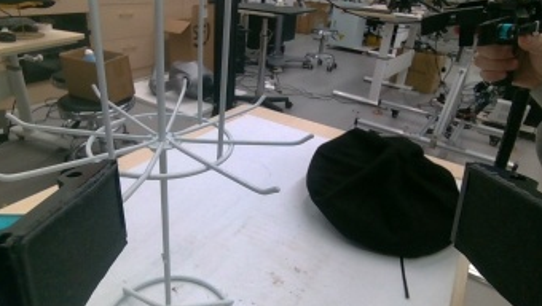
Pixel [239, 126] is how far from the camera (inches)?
31.6 inches.
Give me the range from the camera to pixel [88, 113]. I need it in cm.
132.9 centimeters.
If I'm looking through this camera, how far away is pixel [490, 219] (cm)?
8.6 centimeters.
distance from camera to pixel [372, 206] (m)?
0.465 meters.
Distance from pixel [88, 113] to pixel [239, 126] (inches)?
33.1 inches.
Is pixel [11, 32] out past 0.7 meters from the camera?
Yes.
